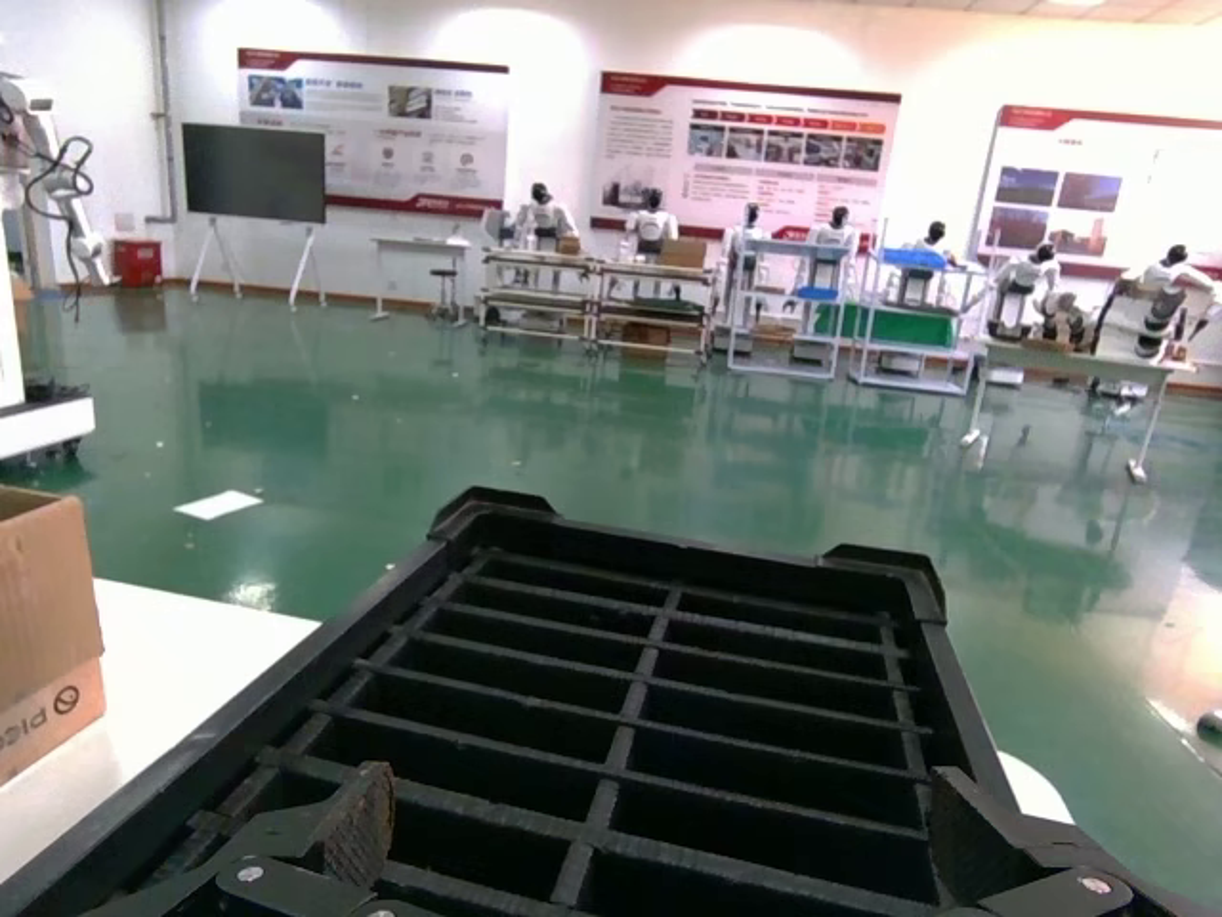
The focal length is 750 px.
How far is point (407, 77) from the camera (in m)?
6.124
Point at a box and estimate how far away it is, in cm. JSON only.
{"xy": [48, 612], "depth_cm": 46.9}
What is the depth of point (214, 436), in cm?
343.7
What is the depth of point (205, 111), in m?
6.257
